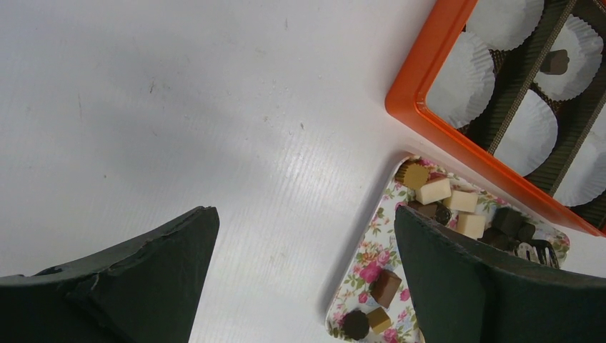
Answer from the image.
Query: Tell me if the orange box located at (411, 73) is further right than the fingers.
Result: Yep
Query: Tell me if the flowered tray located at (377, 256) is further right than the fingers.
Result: Yep
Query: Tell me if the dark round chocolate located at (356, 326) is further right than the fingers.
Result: Yep
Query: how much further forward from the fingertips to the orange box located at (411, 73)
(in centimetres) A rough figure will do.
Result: 18 centimetres
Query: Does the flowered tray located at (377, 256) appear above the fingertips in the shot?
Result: Nope
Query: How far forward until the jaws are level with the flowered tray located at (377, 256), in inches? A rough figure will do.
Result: 3 inches
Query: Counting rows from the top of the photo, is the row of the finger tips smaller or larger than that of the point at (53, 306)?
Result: Smaller
